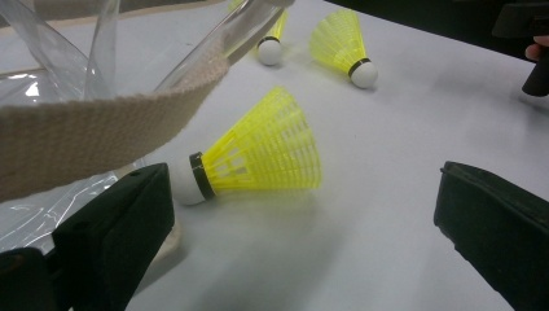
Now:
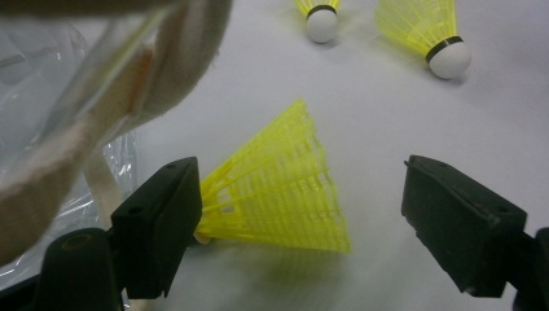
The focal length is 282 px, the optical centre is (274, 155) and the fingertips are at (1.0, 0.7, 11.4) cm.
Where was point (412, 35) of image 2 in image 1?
[337, 58]
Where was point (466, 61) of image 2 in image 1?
[375, 75]
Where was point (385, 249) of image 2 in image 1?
[343, 191]
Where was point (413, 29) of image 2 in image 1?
[337, 53]
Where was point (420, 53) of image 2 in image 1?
[343, 71]
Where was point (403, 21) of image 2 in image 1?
[330, 48]
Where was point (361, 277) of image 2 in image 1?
[329, 209]
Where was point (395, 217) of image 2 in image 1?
[347, 171]
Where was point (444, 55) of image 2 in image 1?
[360, 70]
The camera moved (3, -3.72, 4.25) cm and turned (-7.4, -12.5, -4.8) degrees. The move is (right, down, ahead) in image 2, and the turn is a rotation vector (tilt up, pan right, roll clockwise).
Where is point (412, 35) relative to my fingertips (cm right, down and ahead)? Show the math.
In image 1: (337, 58)
Lens distortion: small
With the camera's turn undone = (337, 58) rotated by (7.4, 12.5, 4.8) degrees = (423, 14)
Shift in y = 14 - 35 = -21 px
Pixels from centre = 14 - 155 = -141 px
Depth = (focal length * move down - pixels from centre * move ahead) / shift = (282 * (-3.72) - (-141) * 4.25) / (-21) = (-1049.04 - (-599.25)) / (-21) = -449.79 / (-21) = 21.4 cm
Right of the camera = (x - centre x) * depth / focal length = (412 - 274) * 21.4 / 282 = 10.5 cm
Down from the camera = (y - centre y) * depth / focal length = (35 - 155) * 21.4 / 282 = -9.1 cm
From the fingertips = (right, down, depth) - fingertips = (10.5, -9.1, 21.4) - (1.0, 0.7, 11.4) = (9.5, -9.8, 10.0) cm
Is that point where the fingertips would close? no
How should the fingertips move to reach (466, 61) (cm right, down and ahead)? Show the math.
In image 1: (375, 75)
Lens distortion: small
With the camera's turn undone = (375, 75) rotated by (7.4, 12.5, 4.8) degrees = (468, 35)
Shift in y = 35 - 61 = -26 px
Pixels from centre = 35 - 155 = -120 px
Depth = (focal length * move down - pixels from centre * move ahead) / shift = (282 * (-3.72) - (-120) * 4.25) / (-26) = (-1049.04 - (-510)) / (-26) = -539.04 / (-26) = 20.7 cm
Right of the camera: about 14.2 cm
Down from the camera: about -7.0 cm
From the fingertips = (right, down, depth) - fingertips = (14.2, -7.0, 20.7) - (1.0, 0.7, 11.4) = (13.2, -7.7, 9.3) cm
Is that point where the fingertips would close? no
